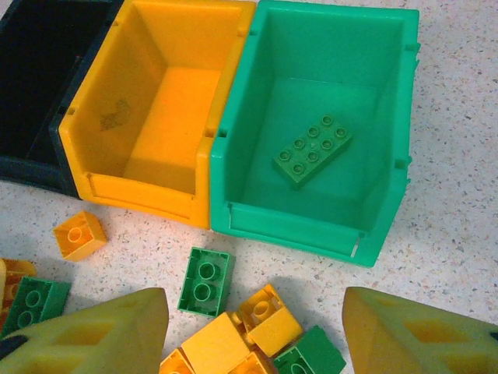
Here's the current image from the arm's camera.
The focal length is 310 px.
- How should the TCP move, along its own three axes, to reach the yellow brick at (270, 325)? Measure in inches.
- The gripper should go 0.5 inches to the right, 4.0 inches down and 3.1 inches forward.
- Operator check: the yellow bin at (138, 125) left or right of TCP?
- From what I can see, left.
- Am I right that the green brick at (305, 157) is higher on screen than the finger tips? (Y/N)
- Y.
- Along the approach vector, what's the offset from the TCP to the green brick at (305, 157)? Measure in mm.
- Roughly 169 millimetres.
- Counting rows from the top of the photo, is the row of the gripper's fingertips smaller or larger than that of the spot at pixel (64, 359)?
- The row number is smaller for the gripper's fingertips.
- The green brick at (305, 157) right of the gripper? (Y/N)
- Y
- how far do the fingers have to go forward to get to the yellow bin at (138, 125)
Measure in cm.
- 23.1 centimetres.
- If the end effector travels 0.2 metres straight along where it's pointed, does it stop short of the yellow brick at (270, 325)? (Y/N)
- N
